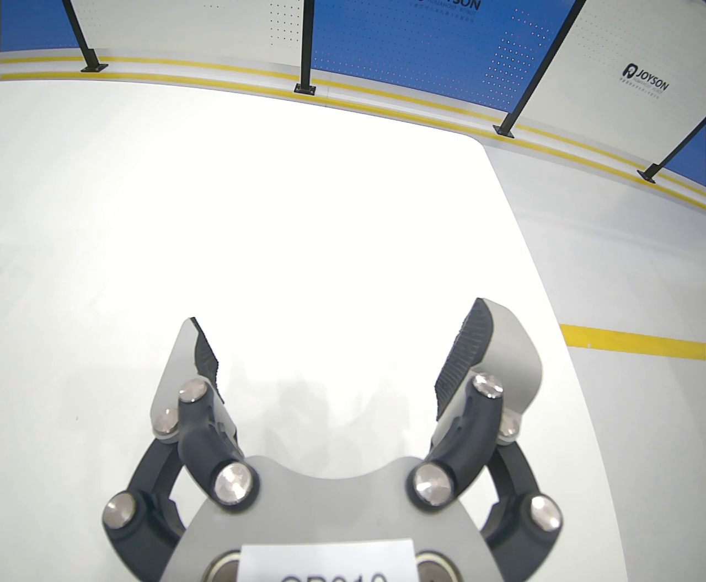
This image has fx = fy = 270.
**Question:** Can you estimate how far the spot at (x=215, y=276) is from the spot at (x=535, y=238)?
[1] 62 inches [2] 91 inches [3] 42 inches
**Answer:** 1

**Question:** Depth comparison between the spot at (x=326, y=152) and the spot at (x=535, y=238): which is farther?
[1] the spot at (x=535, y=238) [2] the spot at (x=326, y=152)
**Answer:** 1

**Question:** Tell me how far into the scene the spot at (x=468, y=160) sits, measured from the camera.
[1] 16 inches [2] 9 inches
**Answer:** 1

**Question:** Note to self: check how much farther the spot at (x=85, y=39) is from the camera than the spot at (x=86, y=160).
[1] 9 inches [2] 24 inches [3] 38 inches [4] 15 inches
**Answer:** 3

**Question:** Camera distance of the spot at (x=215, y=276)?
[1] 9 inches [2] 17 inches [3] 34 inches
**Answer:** 1

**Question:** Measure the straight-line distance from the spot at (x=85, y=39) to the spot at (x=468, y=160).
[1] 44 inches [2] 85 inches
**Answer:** 2

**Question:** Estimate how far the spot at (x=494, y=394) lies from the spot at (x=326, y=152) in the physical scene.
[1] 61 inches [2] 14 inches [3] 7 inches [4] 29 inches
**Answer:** 2

